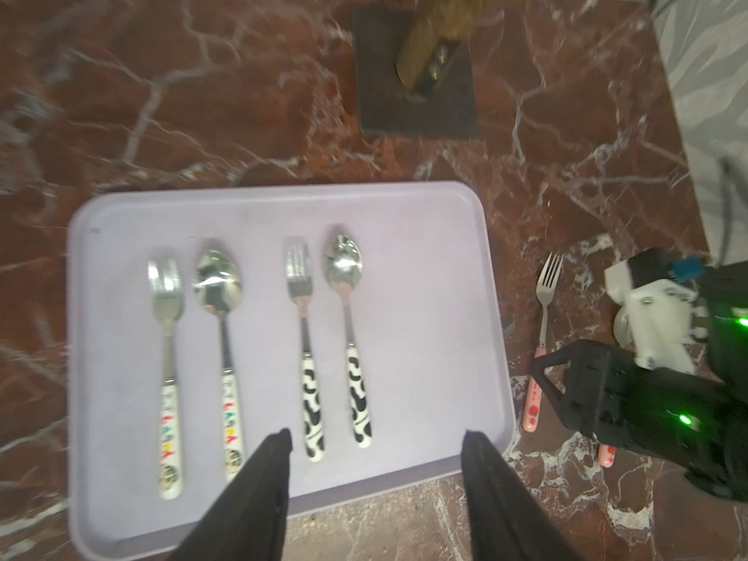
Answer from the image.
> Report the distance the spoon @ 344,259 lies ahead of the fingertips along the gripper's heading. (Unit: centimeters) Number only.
22.7
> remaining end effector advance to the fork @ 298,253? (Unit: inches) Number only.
8.9
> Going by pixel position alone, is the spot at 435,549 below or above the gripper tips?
Below.
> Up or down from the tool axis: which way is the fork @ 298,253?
down
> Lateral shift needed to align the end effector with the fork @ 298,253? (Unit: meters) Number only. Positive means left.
0.073
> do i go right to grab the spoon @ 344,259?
No.
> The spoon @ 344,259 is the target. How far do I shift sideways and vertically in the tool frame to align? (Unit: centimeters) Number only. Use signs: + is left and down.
(2.9, 5.7)
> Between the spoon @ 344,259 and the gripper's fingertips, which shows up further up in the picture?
The spoon @ 344,259.
